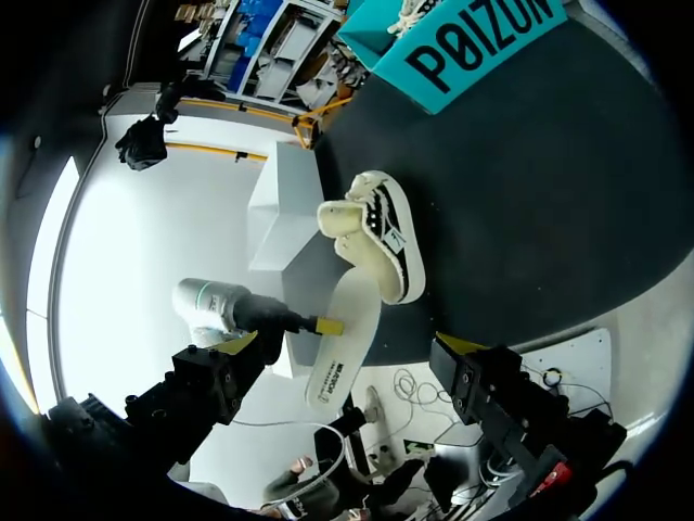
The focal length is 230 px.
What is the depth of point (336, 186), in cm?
59.5
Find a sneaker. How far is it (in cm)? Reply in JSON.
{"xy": [370, 225], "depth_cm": 33.2}
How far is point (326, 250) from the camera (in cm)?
61.5
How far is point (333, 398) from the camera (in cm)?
29.4
